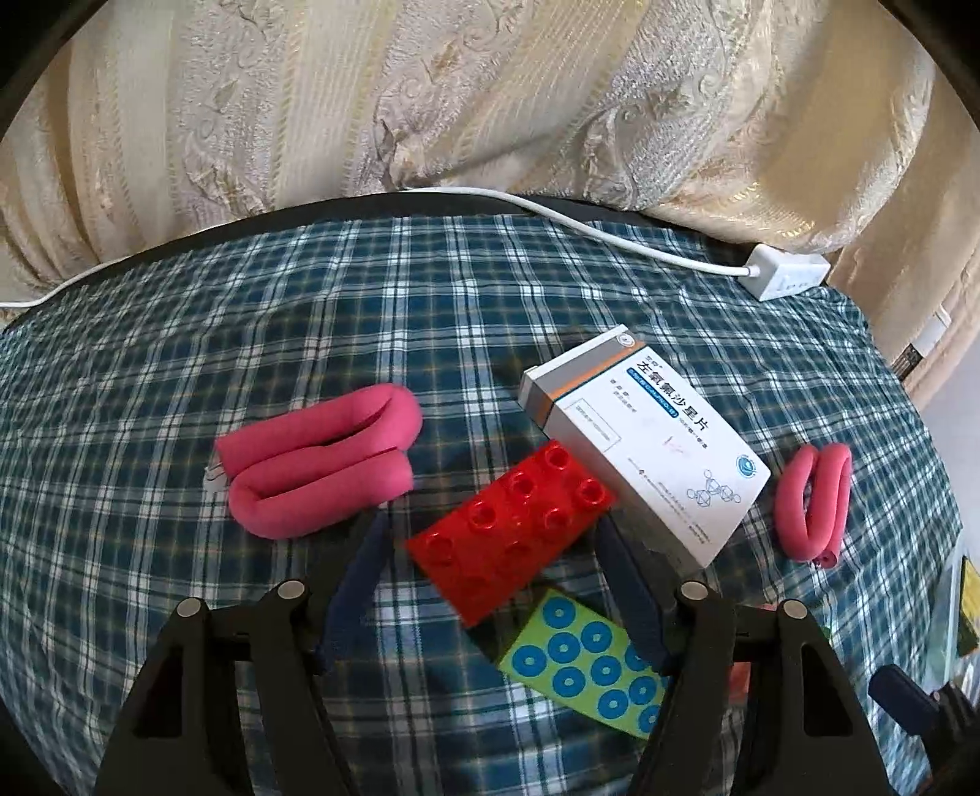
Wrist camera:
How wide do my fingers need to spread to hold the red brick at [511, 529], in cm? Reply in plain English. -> The width of the red brick at [511, 529] is 3.0 cm.
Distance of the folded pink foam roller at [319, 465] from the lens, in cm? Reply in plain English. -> The distance between the lens and the folded pink foam roller at [319, 465] is 11.7 cm.
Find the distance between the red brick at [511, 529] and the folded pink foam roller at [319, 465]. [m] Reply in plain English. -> The distance from the red brick at [511, 529] to the folded pink foam roller at [319, 465] is 0.066 m.
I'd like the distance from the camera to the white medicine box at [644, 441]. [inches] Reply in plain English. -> The white medicine box at [644, 441] lies at roughly 5.2 in from the camera.
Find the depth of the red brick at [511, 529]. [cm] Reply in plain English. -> The red brick at [511, 529] has a depth from the camera of 10.7 cm.
